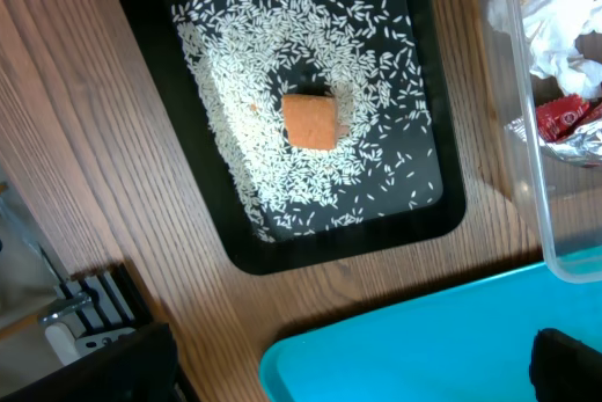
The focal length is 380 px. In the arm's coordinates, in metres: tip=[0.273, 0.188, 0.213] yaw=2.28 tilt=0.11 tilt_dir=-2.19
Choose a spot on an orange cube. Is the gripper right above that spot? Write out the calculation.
Orange cube: pixel (310, 110)
Spot straight below the gripper: (361, 159)
Error right in the image: about -0.036 m
Error up in the image: about 0.039 m
Image right, in the arm's axes = (cos(yaw), sin(yaw)) = (cos(2.28), sin(2.28)) = (-0.651, 0.759)
Image up, in the arm's axes = (-sin(yaw), cos(yaw)) = (-0.759, -0.651)
Move = error right * image right + error up * image up = -0.036 * (-0.651, 0.759) + 0.039 * (-0.759, -0.651) = (-0.006, -0.053) m
Goal = tip + move = (0.273, 0.188) + (-0.006, -0.053) = (0.267, 0.135) m
Distance to move = sqrt((-0.006)^2 + (-0.053)^2) = 0.053 m
Lined up (within 0.02 m)? 0.053 >= 0.02, so no
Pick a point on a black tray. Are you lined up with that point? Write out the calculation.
Black tray: pixel (258, 256)
Spot straight below the gripper: (361, 159)
Error right in the image: about -0.085 m
Error up in the image: about -0.081 m
Image right, in the arm's axes = (cos(yaw), sin(yaw)) = (cos(2.28), sin(2.28)) = (-0.651, 0.759)
Image up, in the arm's axes = (-sin(yaw), cos(yaw)) = (-0.759, -0.651)
Move = error right * image right + error up * image up = -0.085 * (-0.651, 0.759) + (-0.081) * (-0.759, -0.651) = (0.117, -0.012) m
Goal = tip + move = (0.273, 0.188) + (0.117, -0.012) = (0.390, 0.176) m
Distance to move = sqrt(0.117^2 + (-0.012)^2) = 0.118 m
Lined up (within 0.02 m)? 0.118 >= 0.02, so no
